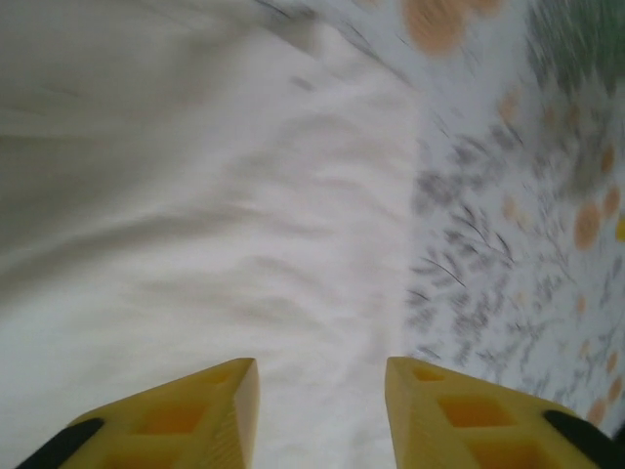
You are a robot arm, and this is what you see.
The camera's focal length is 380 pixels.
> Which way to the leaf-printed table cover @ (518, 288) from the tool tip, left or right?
right
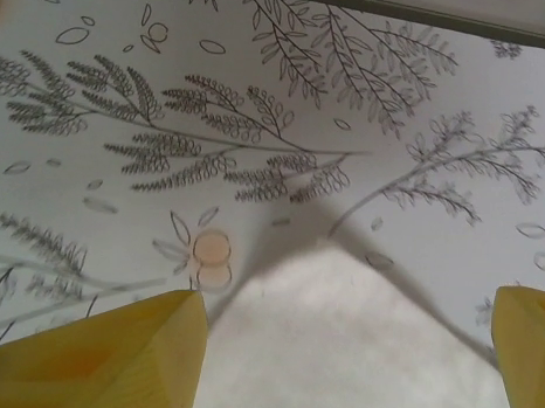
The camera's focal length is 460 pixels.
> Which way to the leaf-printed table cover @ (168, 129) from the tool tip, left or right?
left
